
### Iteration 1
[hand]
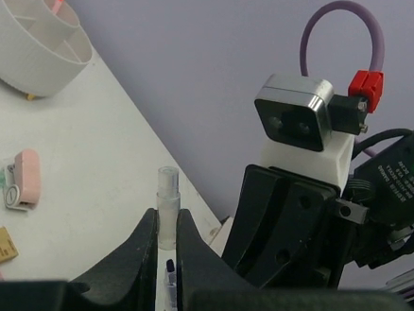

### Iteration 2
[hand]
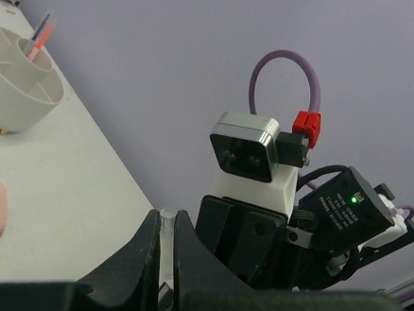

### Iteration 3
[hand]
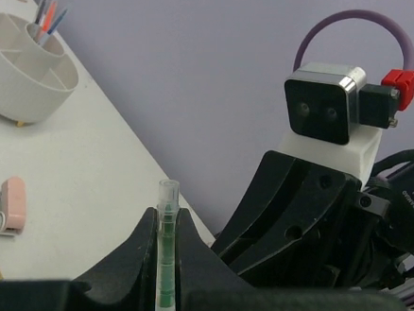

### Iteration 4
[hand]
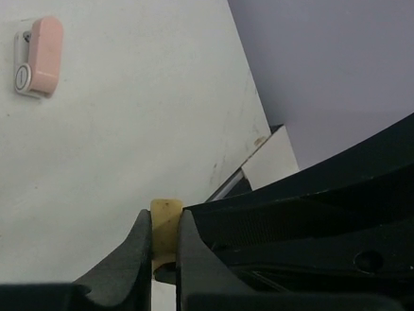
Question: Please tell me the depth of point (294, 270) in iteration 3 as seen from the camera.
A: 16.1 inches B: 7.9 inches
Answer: B


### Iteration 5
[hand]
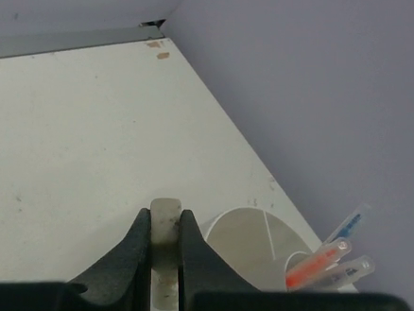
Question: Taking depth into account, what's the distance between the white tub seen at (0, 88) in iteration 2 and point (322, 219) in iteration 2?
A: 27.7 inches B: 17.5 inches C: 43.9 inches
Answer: B

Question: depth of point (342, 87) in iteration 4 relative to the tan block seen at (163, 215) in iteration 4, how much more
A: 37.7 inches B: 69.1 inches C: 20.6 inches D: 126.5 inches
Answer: C

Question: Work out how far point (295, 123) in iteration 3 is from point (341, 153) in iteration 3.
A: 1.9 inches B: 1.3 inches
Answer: B

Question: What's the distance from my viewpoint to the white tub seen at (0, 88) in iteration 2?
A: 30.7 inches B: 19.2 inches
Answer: B

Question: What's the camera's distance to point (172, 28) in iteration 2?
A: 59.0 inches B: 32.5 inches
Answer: B

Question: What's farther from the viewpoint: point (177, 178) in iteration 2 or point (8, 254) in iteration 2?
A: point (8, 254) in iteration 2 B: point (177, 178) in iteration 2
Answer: B

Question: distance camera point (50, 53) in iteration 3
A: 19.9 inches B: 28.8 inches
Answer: A

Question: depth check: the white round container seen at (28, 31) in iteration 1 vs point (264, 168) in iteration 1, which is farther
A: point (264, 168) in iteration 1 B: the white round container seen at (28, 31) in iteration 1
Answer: B

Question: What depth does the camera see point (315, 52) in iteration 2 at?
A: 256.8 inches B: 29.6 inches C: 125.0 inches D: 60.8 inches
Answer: B

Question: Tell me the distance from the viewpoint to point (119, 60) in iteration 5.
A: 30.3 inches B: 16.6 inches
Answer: B

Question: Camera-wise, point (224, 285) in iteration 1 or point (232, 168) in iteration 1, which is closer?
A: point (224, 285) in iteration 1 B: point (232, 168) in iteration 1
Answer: A

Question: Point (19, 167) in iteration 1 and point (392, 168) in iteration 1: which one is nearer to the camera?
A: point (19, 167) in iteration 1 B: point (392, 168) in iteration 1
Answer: B

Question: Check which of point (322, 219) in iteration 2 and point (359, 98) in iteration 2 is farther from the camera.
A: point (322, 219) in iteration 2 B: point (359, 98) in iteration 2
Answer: B

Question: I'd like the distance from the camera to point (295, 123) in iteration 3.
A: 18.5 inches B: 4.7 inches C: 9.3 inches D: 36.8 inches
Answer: C

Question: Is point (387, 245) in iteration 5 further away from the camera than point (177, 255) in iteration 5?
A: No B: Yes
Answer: B

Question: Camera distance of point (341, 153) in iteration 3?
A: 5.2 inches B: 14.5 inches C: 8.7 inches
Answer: C

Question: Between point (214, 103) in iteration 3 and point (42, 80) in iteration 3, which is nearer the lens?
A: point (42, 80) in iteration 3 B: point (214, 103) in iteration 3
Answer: A

